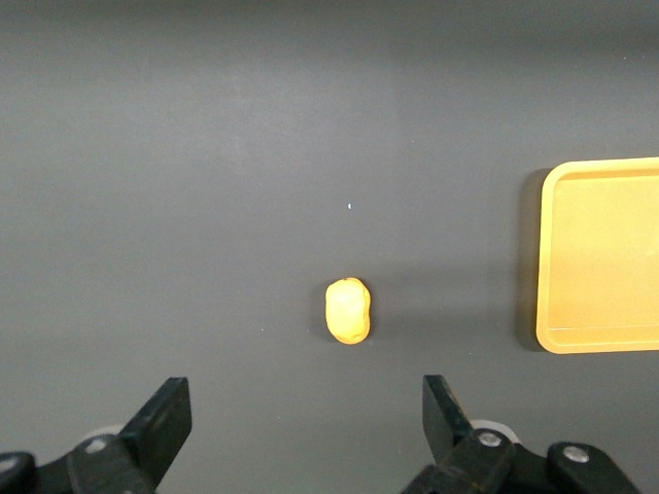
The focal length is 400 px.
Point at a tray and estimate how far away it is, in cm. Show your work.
Position in the image: (602, 257)
Endpoints: (597, 161), (597, 352)
Size in the image = 352 − 161 = 191 px
Actual size ≈ 26.3 cm
Depth = focal length × actual size ÷ size in the image = 400 × 26.3 ÷ 191 = 55.1 cm
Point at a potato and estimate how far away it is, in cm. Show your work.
Position in the image: (348, 310)
Endpoints: (348, 277), (348, 344)
Size in the image = 344 − 277 = 67 px
Actual size ≈ 9.6 cm
Depth = focal length × actual size ÷ size in the image = 400 × 9.6 ÷ 67 = 57.3 cm
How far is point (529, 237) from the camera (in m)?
0.554
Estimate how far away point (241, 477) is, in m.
0.644
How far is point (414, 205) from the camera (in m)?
0.551
